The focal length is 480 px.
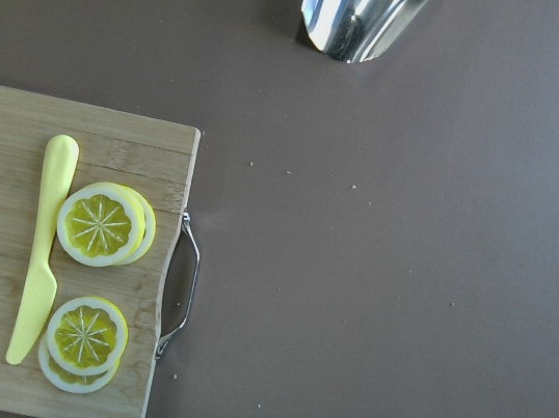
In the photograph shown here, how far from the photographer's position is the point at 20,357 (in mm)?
353

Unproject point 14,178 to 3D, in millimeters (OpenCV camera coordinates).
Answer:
(-193, -22, 347)

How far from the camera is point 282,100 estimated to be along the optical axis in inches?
14.49

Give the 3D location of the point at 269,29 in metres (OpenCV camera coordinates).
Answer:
(-0.008, -0.136, 0.366)

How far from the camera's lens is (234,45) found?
36.5 centimetres

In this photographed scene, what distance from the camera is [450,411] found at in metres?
0.384

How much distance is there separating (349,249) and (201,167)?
132 mm

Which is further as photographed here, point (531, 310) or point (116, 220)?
point (531, 310)

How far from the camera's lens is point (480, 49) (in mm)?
372

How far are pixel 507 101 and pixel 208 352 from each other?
0.304 meters

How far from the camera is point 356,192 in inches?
14.71

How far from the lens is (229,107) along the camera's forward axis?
367 millimetres

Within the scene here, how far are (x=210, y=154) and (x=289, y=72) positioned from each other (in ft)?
0.284

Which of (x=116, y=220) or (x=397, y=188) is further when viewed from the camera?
(x=397, y=188)

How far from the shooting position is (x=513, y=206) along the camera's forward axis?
0.378 m

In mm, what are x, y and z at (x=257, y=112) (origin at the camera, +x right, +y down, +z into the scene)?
(-17, -74, 368)

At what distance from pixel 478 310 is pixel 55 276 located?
12.80 inches

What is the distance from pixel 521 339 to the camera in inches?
15.09

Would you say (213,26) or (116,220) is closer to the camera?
(116,220)

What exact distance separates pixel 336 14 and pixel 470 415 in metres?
0.329
